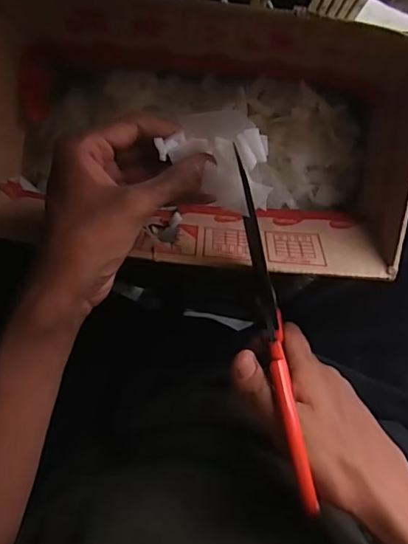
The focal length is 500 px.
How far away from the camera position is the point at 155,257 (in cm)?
33.6

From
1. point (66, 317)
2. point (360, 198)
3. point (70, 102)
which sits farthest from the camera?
point (70, 102)

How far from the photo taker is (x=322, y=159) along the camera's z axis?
424 mm

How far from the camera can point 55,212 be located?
272 millimetres

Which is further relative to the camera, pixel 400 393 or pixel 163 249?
pixel 400 393

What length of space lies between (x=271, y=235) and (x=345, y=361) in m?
0.201

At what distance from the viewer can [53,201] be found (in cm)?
27.7

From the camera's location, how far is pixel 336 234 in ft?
1.218

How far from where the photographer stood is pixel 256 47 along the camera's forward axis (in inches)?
14.25

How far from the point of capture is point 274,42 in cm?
35.4

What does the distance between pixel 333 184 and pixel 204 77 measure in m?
0.156

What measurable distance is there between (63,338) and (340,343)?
12.18 inches

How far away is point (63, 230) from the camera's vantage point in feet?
0.877

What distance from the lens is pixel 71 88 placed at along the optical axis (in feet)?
1.619

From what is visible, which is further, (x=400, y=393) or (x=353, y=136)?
(x=400, y=393)

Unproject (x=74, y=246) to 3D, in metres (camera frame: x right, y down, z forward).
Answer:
(-0.069, -0.015, 0.265)

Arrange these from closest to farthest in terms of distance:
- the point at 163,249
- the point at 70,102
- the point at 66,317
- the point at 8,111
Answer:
the point at 66,317 < the point at 163,249 < the point at 8,111 < the point at 70,102

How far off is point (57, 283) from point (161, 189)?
0.257ft

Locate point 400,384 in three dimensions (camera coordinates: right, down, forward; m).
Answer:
(0.190, 0.106, 0.490)

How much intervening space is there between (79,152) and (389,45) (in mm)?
224

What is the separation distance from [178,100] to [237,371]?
0.918 feet

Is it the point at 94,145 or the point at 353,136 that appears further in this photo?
the point at 353,136

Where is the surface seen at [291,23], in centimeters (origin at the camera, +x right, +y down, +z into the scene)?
(6.1, -17.2, 33.4)
